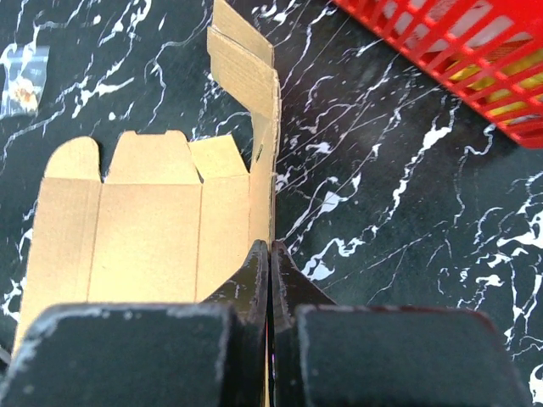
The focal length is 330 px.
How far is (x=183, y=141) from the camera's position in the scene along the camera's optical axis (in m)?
0.296

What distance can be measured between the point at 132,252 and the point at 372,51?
27.5 centimetres

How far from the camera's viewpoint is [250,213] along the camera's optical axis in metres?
0.281

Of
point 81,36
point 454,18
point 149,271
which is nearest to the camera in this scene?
point 454,18

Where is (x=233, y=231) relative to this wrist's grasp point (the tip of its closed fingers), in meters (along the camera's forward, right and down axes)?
(0.133, -0.033, 0.001)

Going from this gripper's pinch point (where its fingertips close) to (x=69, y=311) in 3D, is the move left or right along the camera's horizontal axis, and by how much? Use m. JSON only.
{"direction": "left", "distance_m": 0.020}

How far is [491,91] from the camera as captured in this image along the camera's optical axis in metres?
0.246

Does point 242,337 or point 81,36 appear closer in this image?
point 242,337

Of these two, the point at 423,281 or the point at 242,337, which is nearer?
the point at 242,337

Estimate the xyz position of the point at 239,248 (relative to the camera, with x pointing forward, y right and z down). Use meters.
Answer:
(0.279, -0.029, 0.034)

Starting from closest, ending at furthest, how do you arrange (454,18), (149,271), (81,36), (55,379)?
(55,379), (454,18), (149,271), (81,36)

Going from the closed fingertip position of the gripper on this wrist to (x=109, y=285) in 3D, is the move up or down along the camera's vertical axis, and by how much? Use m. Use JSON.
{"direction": "down", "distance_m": 0.047}

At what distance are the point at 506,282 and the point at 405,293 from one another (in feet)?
0.296

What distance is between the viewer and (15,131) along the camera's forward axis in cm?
29.8

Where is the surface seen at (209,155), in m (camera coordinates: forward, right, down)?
(0.292, -0.058, -0.045)

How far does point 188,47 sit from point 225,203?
147 millimetres

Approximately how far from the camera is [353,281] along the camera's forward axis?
0.292 meters

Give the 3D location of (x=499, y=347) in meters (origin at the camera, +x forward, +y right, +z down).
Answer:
(0.032, 0.022, 0.014)

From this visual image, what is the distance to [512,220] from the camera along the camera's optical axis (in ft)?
0.957

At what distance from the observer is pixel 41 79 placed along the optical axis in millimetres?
299

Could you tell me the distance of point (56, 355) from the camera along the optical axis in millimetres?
31

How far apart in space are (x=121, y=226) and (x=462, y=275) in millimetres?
301

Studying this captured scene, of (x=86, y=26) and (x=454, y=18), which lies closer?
(x=454, y=18)

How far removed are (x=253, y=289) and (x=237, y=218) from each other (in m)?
0.196

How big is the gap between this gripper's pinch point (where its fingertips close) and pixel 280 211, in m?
0.145

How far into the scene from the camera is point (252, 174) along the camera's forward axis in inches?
10.95

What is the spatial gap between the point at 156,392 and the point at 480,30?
0.849 feet
